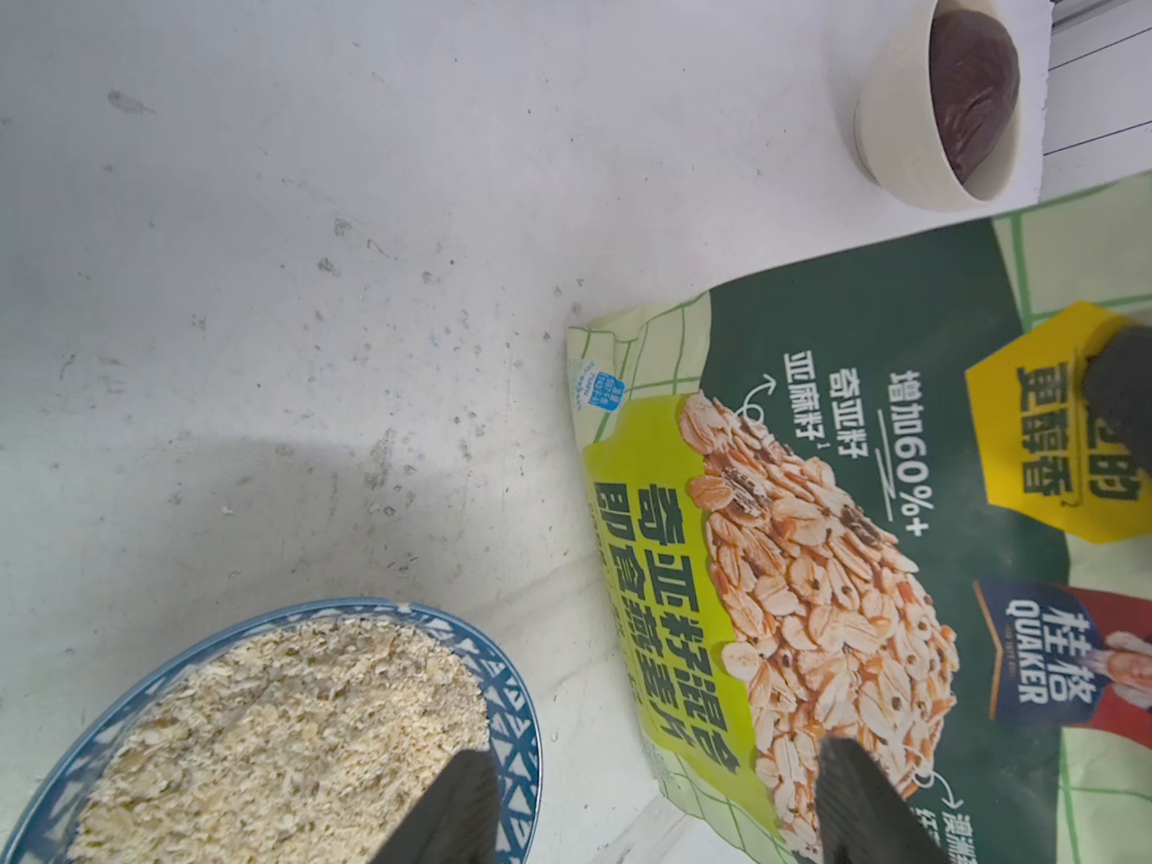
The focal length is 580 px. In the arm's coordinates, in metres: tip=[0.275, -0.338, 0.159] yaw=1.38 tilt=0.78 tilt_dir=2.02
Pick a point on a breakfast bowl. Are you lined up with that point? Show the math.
Breakfast bowl: pixel (518, 724)
Going straight down, the gripper lands at: (441, 623)
Offset right in the picture ≈ 0.023 m
Offset up in the picture ≈ -0.034 m
Picture right, in the arm's axes = (cos(yaw), sin(yaw)) = (cos(1.38), sin(1.38)) = (0.190, 0.982)
Picture up, in the arm's axes = (-sin(yaw), cos(yaw)) = (-0.982, 0.190)
Move = offset right · picture right + offset up · picture up = 0.023 · (0.190, 0.982) + (-0.034) · (-0.982, 0.190) = (0.038, 0.016) m
New position = tip + move = (0.275, -0.338) + (0.038, 0.016) = (0.313, -0.322) m
Length of the move = √(0.038² + 0.016²) = 0.041 m
Lined up (within 0.02 m)? 0.041 ≥ 0.02, so no
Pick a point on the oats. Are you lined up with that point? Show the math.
Oats: pixel (279, 780)
Going straight down, the gripper lands at: (441, 623)
Offset right in the picture ≈ -0.039 m
Offset up in the picture ≈ -0.029 m
Picture right, in the arm's axes = (cos(yaw), sin(yaw)) = (cos(1.38), sin(1.38)) = (0.190, 0.982)
Picture up, in the arm's axes = (-sin(yaw), cos(yaw)) = (-0.982, 0.190)
Move = offset right · picture right + offset up · picture up = -0.039 · (0.190, 0.982) + (-0.029) · (-0.982, 0.190) = (0.021, -0.044) m
New position = tip + move = (0.275, -0.338) + (0.021, -0.044) = (0.296, -0.382) m
Length of the move = √(0.021² + (-0.044)²) = 0.049 m
Lined up (within 0.02 m)? 0.049 ≥ 0.02, so no
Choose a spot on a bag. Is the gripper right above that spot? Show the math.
Bag: pixel (943, 421)
Going straight down, the gripper lands at: (441, 623)
Offset right in the picture ≈ 0.068 m
Offset up in the picture ≈ 0.053 m
Picture right, in the arm's axes = (cos(yaw), sin(yaw)) = (cos(1.38), sin(1.38)) = (0.190, 0.982)
Picture up, in the arm's axes = (-sin(yaw), cos(yaw)) = (-0.982, 0.190)
Move = offset right · picture right + offset up · picture up = 0.068 · (0.190, 0.982) + 0.053 · (-0.982, 0.190) = (-0.039, 0.077) m
New position = tip + move = (0.275, -0.338) + (-0.039, 0.077) = (0.236, -0.261) m
Length of the move = √((-0.039)² + 0.077²) = 0.086 m
Lined up (within 0.02 m)? 0.086 ≥ 0.02, so no
